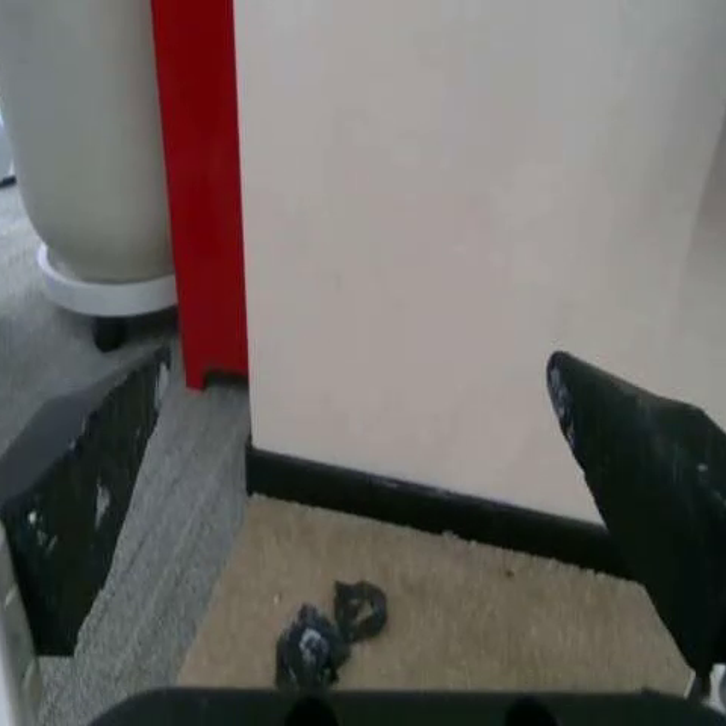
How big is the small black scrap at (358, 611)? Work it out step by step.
True span: about 5.8 cm
Edge pixels: (335, 611), (386, 611)
Span in the image = 386 - 335 = 51 px
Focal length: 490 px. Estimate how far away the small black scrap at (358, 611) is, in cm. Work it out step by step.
Distance from the camera = focal length * true span / span in the image = 490 * 5.8 / 51 = 55.7 cm
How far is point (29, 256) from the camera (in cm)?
123.2
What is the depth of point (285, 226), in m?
0.54
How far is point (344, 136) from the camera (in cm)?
48.6
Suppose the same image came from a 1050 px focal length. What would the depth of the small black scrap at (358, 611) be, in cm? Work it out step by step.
Distance from the camera = focal length * true span / span in the image = 1050 * 5.8 / 51 = 119.4 cm
